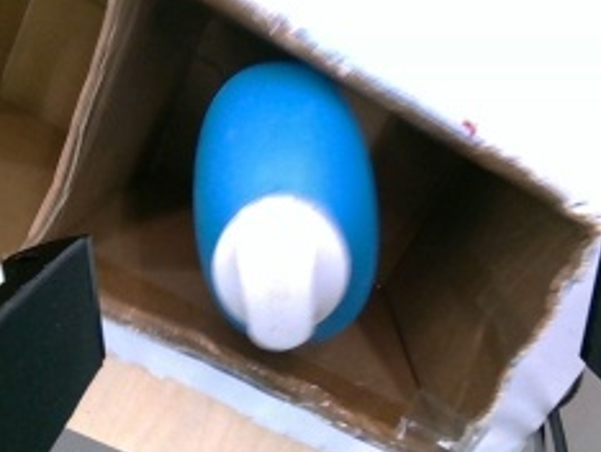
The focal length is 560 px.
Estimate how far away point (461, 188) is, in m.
0.291
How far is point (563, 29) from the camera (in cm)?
29.5
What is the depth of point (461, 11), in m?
0.294
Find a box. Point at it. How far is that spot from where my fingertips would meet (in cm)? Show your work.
Where the fingertips would meet: at (342, 259), depth ≈ 11.2 cm
Box: at (484, 240), depth ≈ 23.5 cm
Ahead = object depth - fingertip depth = 23.5 - 11.2 = 12.3 cm
Right of the fingertips ≈ 7.0 cm
Down from the fingertips ≈ -0.6 cm
Distance = √(ahead² + right² + down²) = √(12.3² + 7.0² + (-0.6)²) = 14.2 cm
